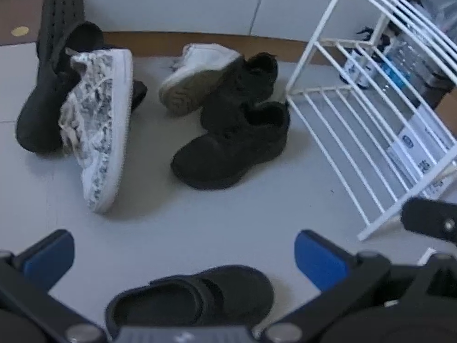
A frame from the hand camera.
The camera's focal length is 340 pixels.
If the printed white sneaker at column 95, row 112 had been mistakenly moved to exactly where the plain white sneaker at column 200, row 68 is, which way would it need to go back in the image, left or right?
Left.

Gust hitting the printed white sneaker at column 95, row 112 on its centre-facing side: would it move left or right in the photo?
Left.

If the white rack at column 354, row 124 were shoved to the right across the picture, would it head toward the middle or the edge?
The edge.

